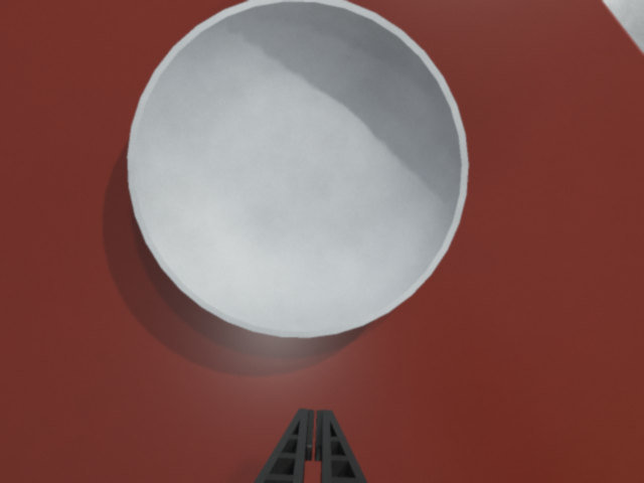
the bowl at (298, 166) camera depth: 26.3 centimeters
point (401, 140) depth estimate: 25.4 centimeters
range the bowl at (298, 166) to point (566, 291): 15.8 centimeters
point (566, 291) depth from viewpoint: 27.7 centimeters
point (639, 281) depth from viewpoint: 27.5 centimeters
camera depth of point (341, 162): 26.2 centimeters
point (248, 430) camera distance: 29.4 centimeters
